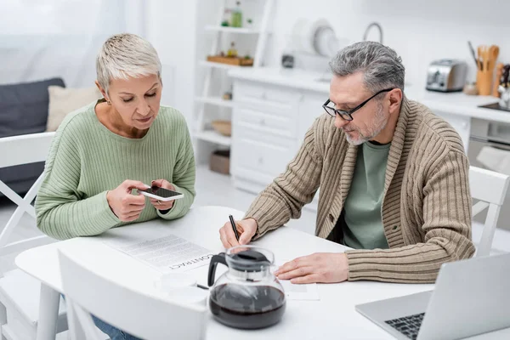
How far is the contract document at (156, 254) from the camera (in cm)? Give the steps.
Opposite edges: (119, 251), (209, 251)
Physical size ≈ 24.1 cm
Size in the image = 209 − 119 = 90 px
Focal length ≈ 650 px
Depth = focal length × physical size ÷ size in the image = 650 × 24.1 ÷ 90 = 174.1 cm
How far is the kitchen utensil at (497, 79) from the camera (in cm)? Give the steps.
Opposite edges: (500, 62), (494, 96)
Physical size ≈ 20.5 cm
Size in the image = √((500 − 494)² + (96 − 62)²) = 35 px
Depth = focal length × physical size ÷ size in the image = 650 × 20.5 ÷ 35 = 380.7 cm
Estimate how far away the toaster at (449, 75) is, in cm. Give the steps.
Opposite edges: (426, 75), (466, 75)
Physical size ≈ 24.1 cm
Size in the image = 466 − 426 = 40 px
Depth = focal length × physical size ÷ size in the image = 650 × 24.1 ÷ 40 = 391.6 cm
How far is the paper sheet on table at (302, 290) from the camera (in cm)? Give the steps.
Opposite edges: (283, 289), (318, 292)
Physical size ≈ 8.1 cm
Size in the image = √((318 − 283)² + (292 − 289)²) = 35 px
Depth = focal length × physical size ÷ size in the image = 650 × 8.1 ÷ 35 = 150.4 cm
